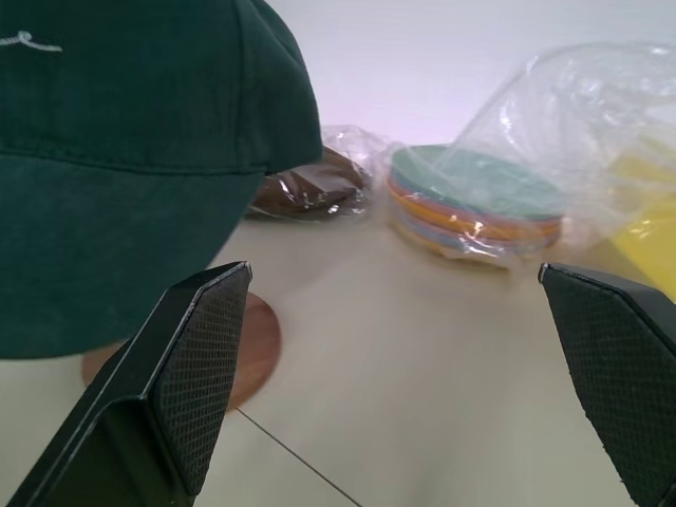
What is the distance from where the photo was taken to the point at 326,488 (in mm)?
230

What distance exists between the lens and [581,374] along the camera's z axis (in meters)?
0.085

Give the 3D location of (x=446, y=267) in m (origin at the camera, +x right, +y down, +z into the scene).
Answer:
(0.119, 0.015, 0.438)

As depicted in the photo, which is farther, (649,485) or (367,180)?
(367,180)

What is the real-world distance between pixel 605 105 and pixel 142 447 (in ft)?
1.701

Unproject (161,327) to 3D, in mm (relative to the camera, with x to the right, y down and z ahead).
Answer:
(-28, 12, 67)

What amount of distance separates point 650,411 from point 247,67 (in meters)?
0.173

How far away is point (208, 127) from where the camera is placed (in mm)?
170

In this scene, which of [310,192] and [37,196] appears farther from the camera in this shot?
[310,192]

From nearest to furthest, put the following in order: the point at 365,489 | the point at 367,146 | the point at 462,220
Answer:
the point at 365,489, the point at 462,220, the point at 367,146

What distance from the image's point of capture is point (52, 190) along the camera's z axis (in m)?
0.139

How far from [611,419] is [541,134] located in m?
0.431

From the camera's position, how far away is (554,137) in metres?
0.432

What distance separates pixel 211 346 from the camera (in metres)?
0.077

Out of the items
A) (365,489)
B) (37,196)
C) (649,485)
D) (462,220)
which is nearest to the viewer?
(649,485)

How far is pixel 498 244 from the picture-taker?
0.388 m

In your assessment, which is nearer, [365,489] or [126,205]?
[126,205]

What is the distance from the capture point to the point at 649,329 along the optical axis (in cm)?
6.6

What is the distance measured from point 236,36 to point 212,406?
0.483ft

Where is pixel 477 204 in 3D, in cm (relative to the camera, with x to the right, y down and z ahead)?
(13.3, -4.5, 38.3)

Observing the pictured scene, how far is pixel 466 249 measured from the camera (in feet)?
1.276

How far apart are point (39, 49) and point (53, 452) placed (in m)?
0.133

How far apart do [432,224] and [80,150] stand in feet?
1.020
